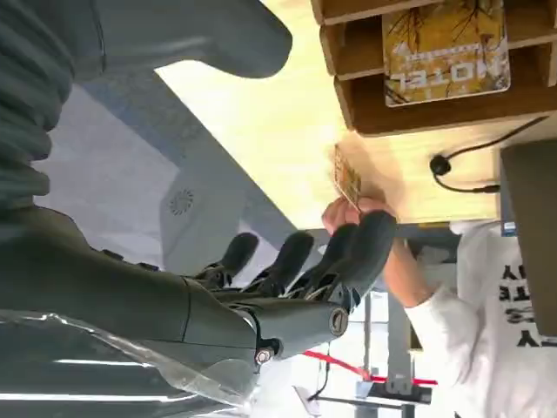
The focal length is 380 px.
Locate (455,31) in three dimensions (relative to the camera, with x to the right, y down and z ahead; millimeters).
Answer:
(78, -78, 161)

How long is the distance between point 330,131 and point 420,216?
252mm

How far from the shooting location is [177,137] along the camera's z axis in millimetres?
1842

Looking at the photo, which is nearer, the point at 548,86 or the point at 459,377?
the point at 548,86

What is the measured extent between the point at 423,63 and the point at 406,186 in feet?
1.197

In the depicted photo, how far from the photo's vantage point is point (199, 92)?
39.4 cm

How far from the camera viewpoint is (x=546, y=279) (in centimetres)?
25.0

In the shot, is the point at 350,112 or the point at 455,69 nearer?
the point at 455,69

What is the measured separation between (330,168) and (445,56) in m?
0.331

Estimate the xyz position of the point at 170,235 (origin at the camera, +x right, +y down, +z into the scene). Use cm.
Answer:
(-34.9, 8.6, 124.0)

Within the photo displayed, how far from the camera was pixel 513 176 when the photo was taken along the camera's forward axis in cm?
35.2

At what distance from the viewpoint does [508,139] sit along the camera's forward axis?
39.0 cm

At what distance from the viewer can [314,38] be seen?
12.37 inches

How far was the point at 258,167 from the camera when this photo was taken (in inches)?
20.23

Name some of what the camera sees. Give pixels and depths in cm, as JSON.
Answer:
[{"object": "yellowish hotel card", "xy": [446, 49], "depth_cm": 16.2}]

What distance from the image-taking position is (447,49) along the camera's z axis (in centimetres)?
16.2

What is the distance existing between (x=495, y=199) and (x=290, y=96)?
333mm

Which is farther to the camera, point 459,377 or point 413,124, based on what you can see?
point 459,377
